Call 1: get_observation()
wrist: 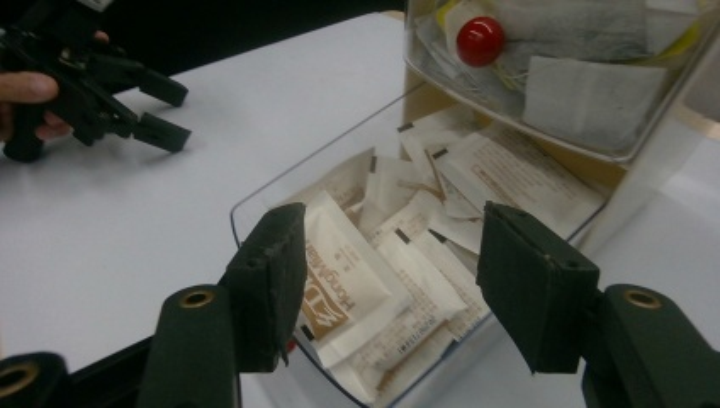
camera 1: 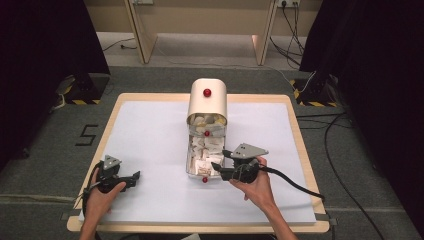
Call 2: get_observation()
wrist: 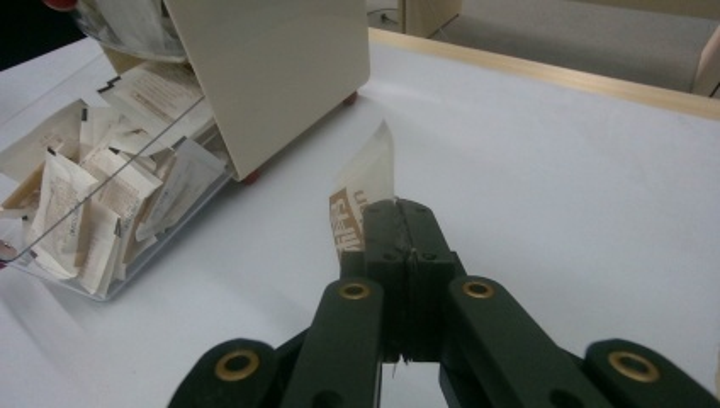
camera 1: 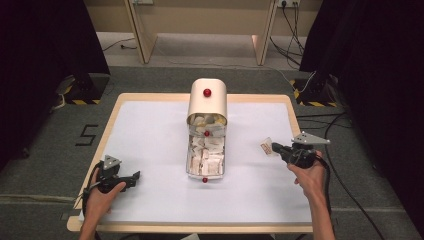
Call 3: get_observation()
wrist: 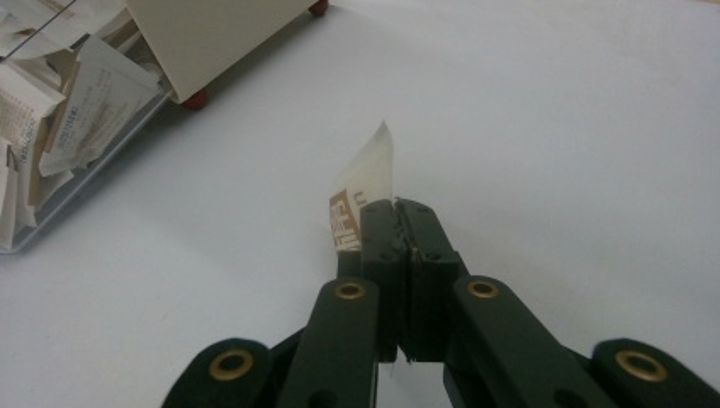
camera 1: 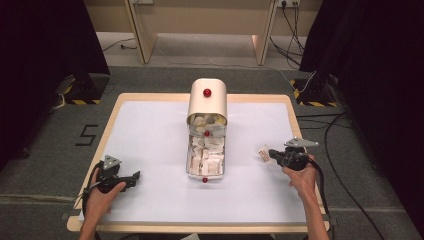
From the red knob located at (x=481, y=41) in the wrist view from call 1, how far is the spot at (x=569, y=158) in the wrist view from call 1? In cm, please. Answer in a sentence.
It's about 7.5 centimeters.
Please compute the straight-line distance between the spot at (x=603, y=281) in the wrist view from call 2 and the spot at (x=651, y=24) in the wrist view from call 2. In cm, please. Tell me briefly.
Around 207.3 centimeters, point to point.
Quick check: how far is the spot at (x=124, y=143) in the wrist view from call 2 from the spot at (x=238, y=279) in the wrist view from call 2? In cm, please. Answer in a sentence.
My estimate is 10.5 centimeters.
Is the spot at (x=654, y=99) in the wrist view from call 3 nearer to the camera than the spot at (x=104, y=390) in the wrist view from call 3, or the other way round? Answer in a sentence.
It looks like the spot at (x=104, y=390) in the wrist view from call 3 is nearer.
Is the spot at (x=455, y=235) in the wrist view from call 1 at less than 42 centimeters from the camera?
Yes
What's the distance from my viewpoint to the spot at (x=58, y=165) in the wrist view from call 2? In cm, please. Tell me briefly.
About 20.6 centimeters.
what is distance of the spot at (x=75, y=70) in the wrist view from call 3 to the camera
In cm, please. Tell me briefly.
About 15.8 centimeters from the camera.
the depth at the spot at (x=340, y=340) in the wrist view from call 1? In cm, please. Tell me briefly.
Close to 16.1 centimeters.
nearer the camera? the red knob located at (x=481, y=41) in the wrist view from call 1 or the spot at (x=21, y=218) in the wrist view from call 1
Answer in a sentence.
The red knob located at (x=481, y=41) in the wrist view from call 1 is closer.
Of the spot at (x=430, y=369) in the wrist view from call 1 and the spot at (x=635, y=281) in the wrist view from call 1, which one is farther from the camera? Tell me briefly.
The spot at (x=635, y=281) in the wrist view from call 1.
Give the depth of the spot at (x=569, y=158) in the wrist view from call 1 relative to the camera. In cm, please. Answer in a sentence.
It's 16.9 centimeters away.
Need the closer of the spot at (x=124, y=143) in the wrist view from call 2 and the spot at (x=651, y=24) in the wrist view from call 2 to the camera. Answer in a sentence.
I'd say the spot at (x=124, y=143) in the wrist view from call 2.
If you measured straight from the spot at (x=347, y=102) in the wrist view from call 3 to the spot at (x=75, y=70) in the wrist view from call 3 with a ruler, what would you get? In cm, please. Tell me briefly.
Best guess: 13.0 centimeters.
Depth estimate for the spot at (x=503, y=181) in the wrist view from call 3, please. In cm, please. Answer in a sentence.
I'd say 17.6 centimeters.
